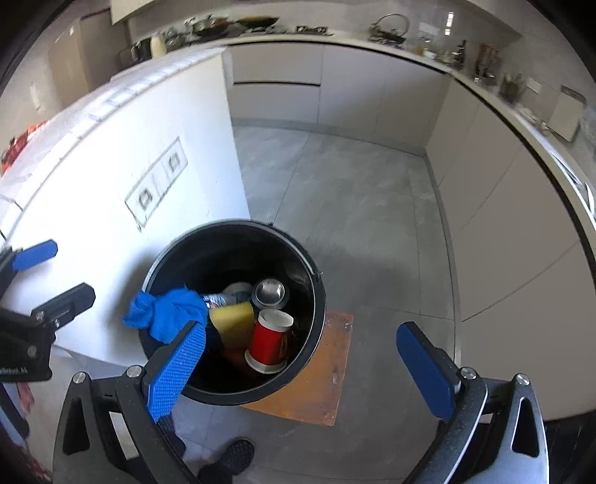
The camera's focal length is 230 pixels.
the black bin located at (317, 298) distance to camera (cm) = 25.4
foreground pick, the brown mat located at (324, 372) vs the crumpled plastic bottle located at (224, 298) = crumpled plastic bottle
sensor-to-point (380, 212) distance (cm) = 120.6
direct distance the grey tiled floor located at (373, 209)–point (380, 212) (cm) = 4.7
